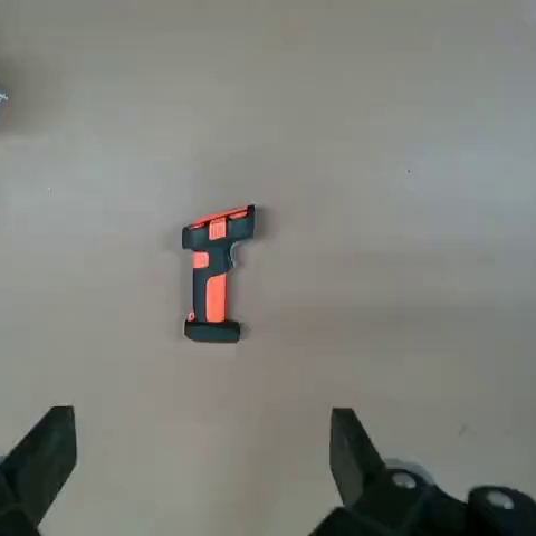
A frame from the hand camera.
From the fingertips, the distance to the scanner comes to 42.7cm.
